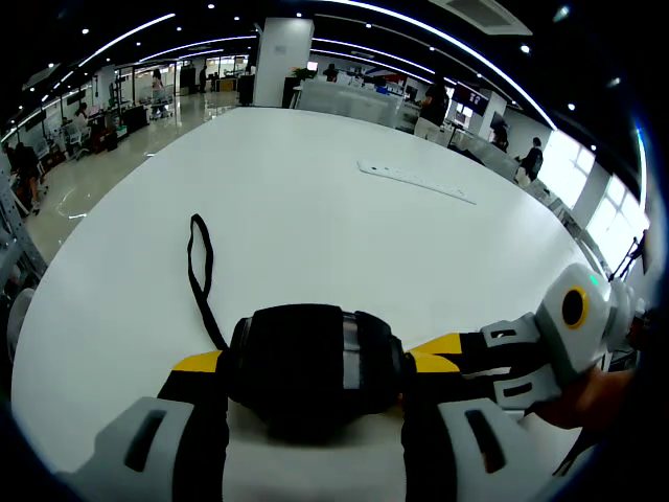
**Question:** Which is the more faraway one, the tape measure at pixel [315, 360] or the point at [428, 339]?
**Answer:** That would be the point at [428, 339].

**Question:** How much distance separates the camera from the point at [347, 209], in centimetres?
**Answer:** It's roughly 28.4 cm from the lens.

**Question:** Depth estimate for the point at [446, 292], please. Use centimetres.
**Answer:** Roughly 21.3 cm from the viewpoint.

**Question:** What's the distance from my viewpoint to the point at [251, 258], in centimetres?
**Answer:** 19.8 cm from the camera.

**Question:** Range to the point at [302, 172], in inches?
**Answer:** Roughly 13.4 in from the viewpoint.

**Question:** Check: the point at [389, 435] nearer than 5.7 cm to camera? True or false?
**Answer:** False.

